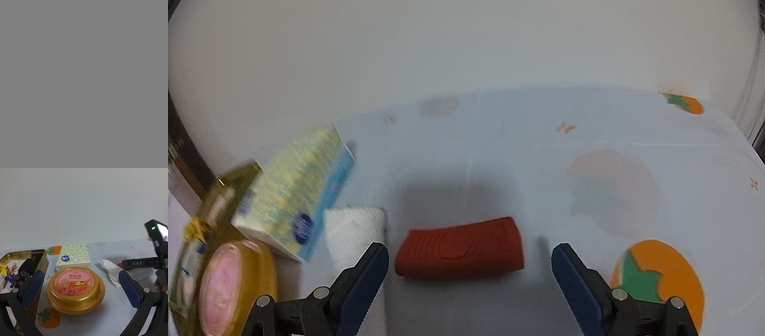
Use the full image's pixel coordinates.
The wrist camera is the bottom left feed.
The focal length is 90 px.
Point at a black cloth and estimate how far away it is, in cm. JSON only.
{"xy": [29, 265], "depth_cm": 25.1}
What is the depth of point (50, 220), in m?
0.41
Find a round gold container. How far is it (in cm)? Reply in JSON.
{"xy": [76, 290], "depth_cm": 13.9}
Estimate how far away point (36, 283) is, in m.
0.08
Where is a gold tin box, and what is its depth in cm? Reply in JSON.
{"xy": [42, 260], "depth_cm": 25.0}
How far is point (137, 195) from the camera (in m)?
0.37
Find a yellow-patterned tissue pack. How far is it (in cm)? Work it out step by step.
Pixel: (74, 256)
Endpoints: (57, 258), (89, 255)
Size in pixels = √((89 − 57)² + (258 − 255)²) = 32 px
True size ≈ 8.9 cm
Depth = focal length × true size ÷ size in pixels = 90 × 8.9 ÷ 32 = 25.0 cm
